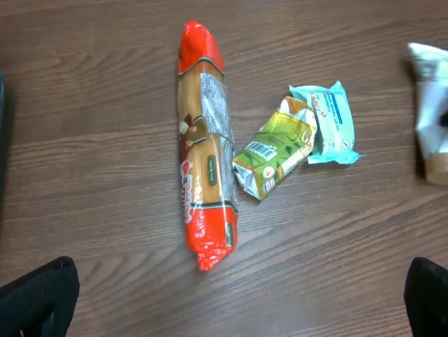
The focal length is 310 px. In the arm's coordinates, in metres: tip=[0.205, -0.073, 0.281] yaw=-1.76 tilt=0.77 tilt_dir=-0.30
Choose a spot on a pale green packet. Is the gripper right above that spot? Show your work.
Pale green packet: at (334, 140)
Spot straight below the gripper: (210, 267)
Error right in the picture ≈ 0.150 m
Error up in the picture ≈ 0.151 m
Picture right, in the arm's axes = (cos(yaw), sin(yaw)) = (cos(-1.76), sin(-1.76)) = (-0.188, -0.982)
Picture up, in the arm's axes = (-sin(yaw), cos(yaw)) = (0.982, -0.188)
Move = error right * picture right + error up * picture up = 0.150 * (-0.188, -0.982) + 0.151 * (0.982, -0.188) = (0.120, -0.176) m
Goal = tip + move = (0.205, -0.073) + (0.120, -0.176) = (0.325, -0.249) m
Distance to move = sqrt(0.120^2 + (-0.176)^2) = 0.213 m
Lined up (within 0.02 m)? 0.213 >= 0.02, so no
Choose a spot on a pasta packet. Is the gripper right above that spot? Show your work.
Pasta packet: at (268, 158)
Spot straight below the gripper: (210, 267)
Error right in the picture ≈ 0.062 m
Error up in the picture ≈ 0.118 m
Picture right, in the arm's axes = (cos(yaw), sin(yaw)) = (cos(-1.76), sin(-1.76)) = (-0.188, -0.982)
Picture up, in the arm's axes = (-sin(yaw), cos(yaw)) = (0.982, -0.188)
Move = error right * picture right + error up * picture up = 0.062 * (-0.188, -0.982) + 0.118 * (0.982, -0.188) = (0.104, -0.083) m
Goal = tip + move = (0.205, -0.073) + (0.104, -0.083) = (0.309, -0.156) m
Distance to move = sqrt(0.104^2 + (-0.083)^2) = 0.133 m
Lined up (within 0.02 m)? 0.133 >= 0.02, so no
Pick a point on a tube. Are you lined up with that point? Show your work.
Tube: at (445, 143)
Spot straight below the gripper: (210, 267)
Error right in the picture ≈ 0.297 m
Error up in the picture ≈ 0.153 m
Picture right, in the arm's axes = (cos(yaw), sin(yaw)) = (cos(-1.76), sin(-1.76)) = (-0.188, -0.982)
Picture up, in the arm's axes = (-sin(yaw), cos(yaw)) = (0.982, -0.188)
Move = error right * picture right + error up * picture up = 0.297 * (-0.188, -0.982) + 0.153 * (0.982, -0.188) = (0.094, -0.320) m
Goal = tip + move = (0.205, -0.073) + (0.094, -0.320) = (0.299, -0.393) m
Distance to move = sqrt(0.094^2 + (-0.320)^2) = 0.334 m
Lined up (within 0.02 m)? 0.334 >= 0.02, so no
